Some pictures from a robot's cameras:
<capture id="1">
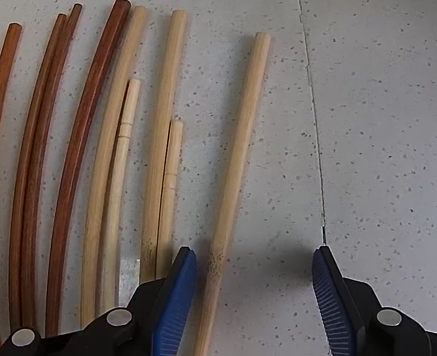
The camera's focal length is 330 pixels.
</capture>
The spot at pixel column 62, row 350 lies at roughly 7.2 cm from the camera.
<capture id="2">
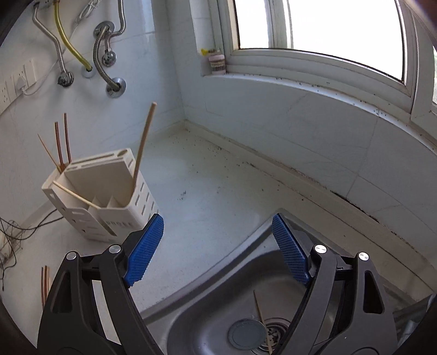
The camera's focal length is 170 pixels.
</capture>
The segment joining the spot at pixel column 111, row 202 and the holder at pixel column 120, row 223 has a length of 4.0 cm.
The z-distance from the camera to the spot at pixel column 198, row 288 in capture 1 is 13.2 cm.
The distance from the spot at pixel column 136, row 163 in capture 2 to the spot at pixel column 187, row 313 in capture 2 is 24.1 cm.
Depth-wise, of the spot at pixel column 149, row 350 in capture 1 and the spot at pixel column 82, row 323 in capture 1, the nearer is the spot at pixel column 149, row 350 in capture 1.
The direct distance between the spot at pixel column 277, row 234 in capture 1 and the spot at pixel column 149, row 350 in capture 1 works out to 7.5 cm.
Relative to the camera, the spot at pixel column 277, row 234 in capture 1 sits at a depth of 13.1 cm.
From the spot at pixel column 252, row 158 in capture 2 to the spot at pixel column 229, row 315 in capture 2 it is 35.9 cm.
